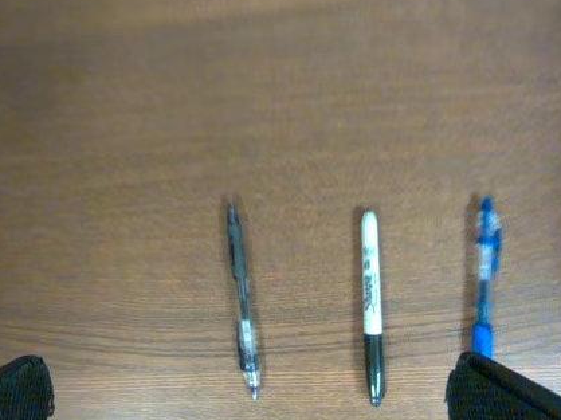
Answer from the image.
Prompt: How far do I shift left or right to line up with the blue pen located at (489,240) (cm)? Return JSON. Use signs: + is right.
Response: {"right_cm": 16.5}

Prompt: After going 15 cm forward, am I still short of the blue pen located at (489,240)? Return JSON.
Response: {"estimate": true}

